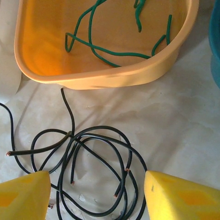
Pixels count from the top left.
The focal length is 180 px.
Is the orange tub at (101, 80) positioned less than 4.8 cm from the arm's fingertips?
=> nope
